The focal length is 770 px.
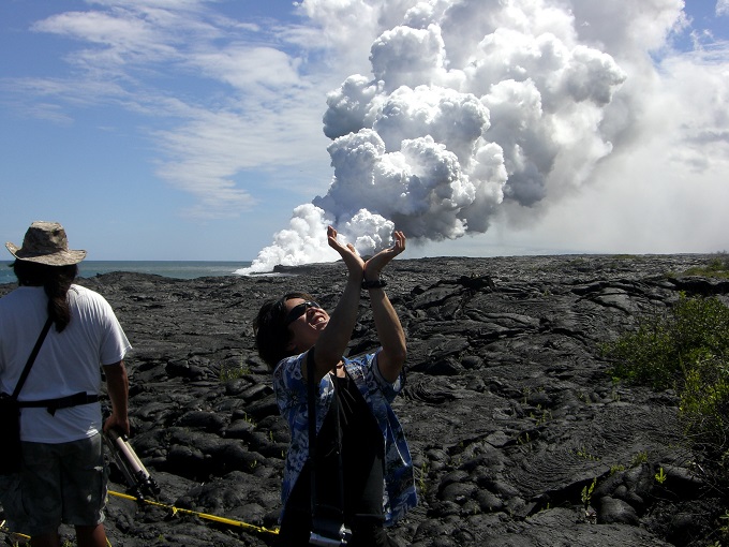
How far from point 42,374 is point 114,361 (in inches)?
15.0

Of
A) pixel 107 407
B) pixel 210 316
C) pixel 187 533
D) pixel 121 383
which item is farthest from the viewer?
pixel 210 316

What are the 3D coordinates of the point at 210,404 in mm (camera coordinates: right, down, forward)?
(-2217, 1893, 11070)

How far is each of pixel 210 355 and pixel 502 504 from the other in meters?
9.09

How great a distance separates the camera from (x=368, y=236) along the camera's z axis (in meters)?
58.8

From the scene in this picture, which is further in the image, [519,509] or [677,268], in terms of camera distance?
[677,268]

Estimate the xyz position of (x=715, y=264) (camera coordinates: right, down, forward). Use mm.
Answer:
(12784, -332, 27969)

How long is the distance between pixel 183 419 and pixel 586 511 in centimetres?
564

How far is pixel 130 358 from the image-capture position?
15352 millimetres

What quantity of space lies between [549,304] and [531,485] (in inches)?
381

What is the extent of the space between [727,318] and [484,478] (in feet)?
18.6

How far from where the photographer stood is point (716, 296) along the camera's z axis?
648 inches

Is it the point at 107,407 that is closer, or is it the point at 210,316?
the point at 107,407

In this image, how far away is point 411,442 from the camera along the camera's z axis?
875 centimetres

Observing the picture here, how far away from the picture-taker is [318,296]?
83.1 ft

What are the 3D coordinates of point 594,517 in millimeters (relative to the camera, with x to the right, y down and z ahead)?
(1878, 1992, 6273)

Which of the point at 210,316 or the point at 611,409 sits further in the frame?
the point at 210,316

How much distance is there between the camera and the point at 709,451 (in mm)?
6480

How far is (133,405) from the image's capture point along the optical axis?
11484mm

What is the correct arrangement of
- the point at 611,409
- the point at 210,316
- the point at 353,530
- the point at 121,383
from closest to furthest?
the point at 353,530 → the point at 121,383 → the point at 611,409 → the point at 210,316

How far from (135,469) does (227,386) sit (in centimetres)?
749

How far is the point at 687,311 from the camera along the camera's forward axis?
1116cm

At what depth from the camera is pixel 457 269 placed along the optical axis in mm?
41781
